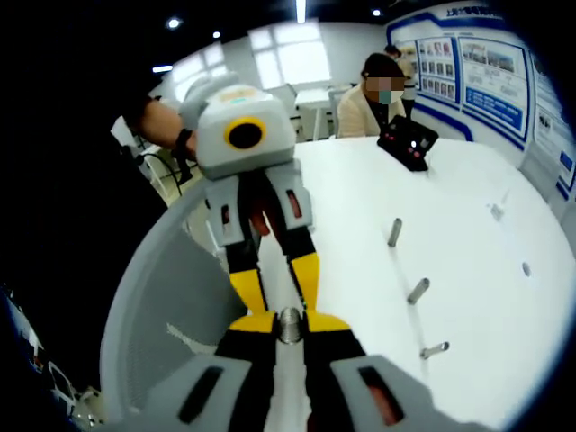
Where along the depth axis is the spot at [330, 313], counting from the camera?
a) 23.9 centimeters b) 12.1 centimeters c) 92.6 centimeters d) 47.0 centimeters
a) 23.9 centimeters
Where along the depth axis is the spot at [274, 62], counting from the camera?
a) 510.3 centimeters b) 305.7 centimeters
b) 305.7 centimeters
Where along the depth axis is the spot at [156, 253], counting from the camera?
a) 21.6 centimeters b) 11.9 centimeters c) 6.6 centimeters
a) 21.6 centimeters
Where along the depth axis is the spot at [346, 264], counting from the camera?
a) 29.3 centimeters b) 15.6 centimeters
a) 29.3 centimeters
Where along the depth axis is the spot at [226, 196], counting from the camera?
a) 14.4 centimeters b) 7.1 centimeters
a) 14.4 centimeters
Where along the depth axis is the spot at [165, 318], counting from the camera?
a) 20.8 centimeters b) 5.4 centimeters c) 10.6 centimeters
a) 20.8 centimeters
